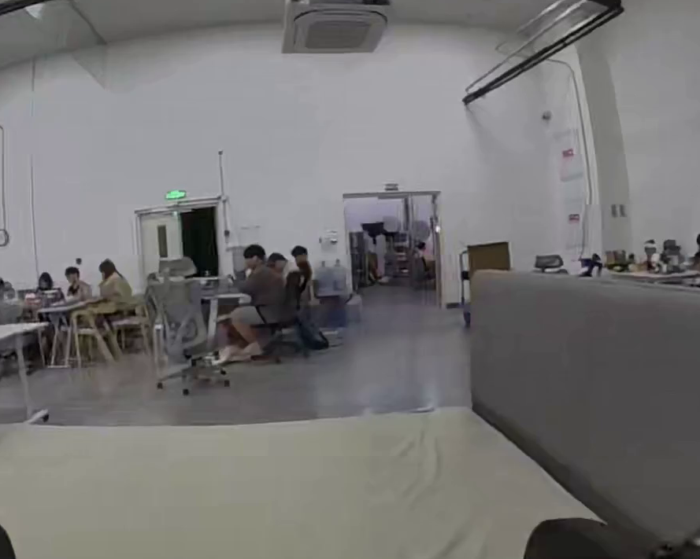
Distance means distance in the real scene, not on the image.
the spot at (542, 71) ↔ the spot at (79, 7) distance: 831.8 centimeters
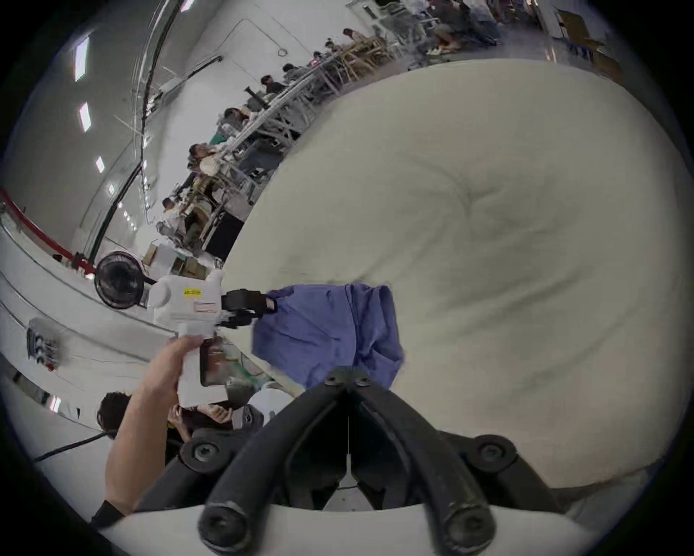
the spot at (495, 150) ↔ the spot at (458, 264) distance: 27.7 centimeters
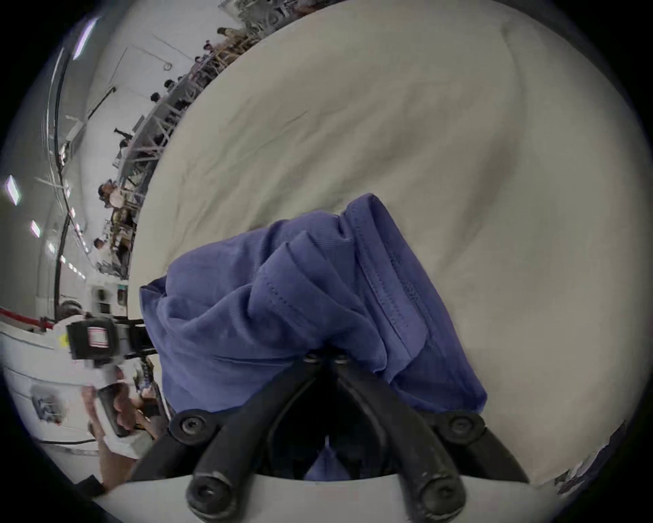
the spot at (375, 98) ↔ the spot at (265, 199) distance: 12.7 centimeters
